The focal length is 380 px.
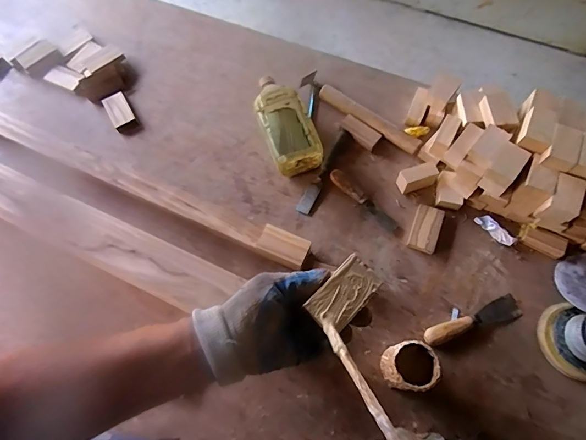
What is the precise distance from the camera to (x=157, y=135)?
0.777 meters

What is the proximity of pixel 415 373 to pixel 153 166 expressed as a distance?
0.597 meters

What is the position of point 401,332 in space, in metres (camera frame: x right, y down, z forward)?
(0.178, 0.184, 0.617)

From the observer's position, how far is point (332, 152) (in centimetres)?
72.5

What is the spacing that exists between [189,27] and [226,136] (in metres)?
0.304

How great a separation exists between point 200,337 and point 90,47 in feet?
2.575

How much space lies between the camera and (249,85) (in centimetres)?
80.2

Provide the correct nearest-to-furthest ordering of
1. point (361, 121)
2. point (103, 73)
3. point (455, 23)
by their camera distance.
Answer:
point (361, 121)
point (103, 73)
point (455, 23)

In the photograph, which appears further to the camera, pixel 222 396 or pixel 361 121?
pixel 361 121

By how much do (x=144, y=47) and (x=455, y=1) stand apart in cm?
147.3

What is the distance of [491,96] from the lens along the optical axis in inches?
25.12

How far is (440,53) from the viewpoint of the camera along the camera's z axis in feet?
5.804

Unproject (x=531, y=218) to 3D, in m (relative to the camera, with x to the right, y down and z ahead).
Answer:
(0.406, -0.002, 0.642)

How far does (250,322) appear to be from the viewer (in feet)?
1.203

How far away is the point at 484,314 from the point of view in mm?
620

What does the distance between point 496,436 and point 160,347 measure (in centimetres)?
51.8

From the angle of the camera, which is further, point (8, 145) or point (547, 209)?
point (8, 145)

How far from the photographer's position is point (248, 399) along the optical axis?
1.935 feet

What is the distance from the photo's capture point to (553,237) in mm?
633

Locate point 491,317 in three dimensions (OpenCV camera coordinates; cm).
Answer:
(32.4, 16.0, 61.7)

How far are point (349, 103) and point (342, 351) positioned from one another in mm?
547

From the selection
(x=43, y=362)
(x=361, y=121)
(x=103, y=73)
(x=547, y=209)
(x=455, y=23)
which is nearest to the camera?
(x=43, y=362)

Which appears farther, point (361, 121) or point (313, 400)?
point (361, 121)
